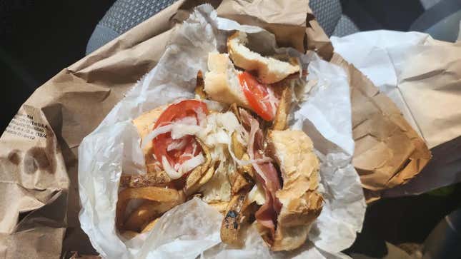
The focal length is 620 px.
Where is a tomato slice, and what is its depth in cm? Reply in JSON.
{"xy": [166, 137], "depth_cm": 55.2}
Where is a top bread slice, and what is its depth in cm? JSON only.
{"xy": [294, 187], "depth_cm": 53.1}
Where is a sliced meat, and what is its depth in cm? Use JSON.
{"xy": [263, 176], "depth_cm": 54.3}
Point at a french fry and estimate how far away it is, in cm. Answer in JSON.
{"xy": [146, 195], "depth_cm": 53.2}
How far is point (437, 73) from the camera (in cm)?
59.8
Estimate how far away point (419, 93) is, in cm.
60.7
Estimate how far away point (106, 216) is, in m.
0.518
